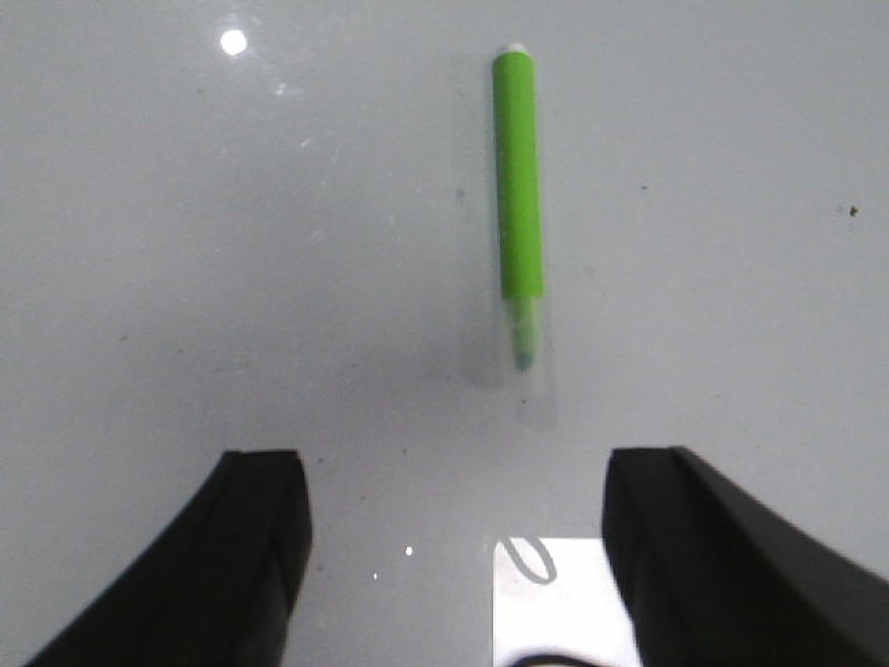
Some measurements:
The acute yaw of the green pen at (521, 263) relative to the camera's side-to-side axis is 89°.
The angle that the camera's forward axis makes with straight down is 7°.
